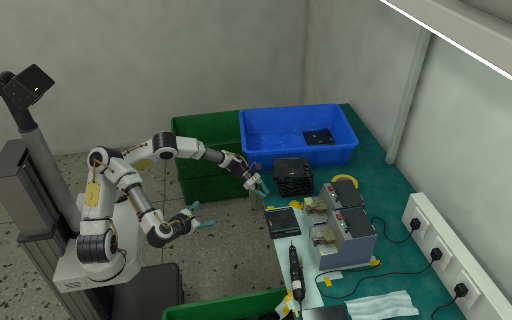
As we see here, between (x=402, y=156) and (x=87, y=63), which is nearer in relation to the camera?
(x=402, y=156)

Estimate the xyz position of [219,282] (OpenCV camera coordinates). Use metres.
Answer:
(-0.209, 0.703, 2.029)

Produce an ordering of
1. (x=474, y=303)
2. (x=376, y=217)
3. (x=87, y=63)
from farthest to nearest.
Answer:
1. (x=87, y=63)
2. (x=376, y=217)
3. (x=474, y=303)

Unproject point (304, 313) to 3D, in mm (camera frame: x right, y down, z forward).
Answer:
(150, 475, 1093)

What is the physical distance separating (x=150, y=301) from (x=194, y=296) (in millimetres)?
335

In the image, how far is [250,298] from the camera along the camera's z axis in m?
1.374

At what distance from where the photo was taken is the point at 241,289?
1.992 meters

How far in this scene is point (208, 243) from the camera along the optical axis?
7.365 feet

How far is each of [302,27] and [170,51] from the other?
1.010 metres

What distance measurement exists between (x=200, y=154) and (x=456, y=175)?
0.939 metres

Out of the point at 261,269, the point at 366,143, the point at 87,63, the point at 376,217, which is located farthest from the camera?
the point at 87,63

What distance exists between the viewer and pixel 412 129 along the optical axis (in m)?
1.494

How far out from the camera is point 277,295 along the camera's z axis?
139.6cm

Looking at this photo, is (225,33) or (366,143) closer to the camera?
(366,143)

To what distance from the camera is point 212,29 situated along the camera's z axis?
101.45 inches

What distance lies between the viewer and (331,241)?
118.8 centimetres

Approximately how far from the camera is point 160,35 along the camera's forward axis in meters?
2.538

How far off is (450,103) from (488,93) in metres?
0.172

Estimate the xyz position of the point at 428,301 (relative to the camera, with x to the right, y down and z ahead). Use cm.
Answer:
(54.8, 45.0, 112.5)

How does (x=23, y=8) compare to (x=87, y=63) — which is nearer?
(x=23, y=8)

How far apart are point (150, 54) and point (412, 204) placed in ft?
6.917

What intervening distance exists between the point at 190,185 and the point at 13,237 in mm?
1195

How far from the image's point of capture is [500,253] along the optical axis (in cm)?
110.6
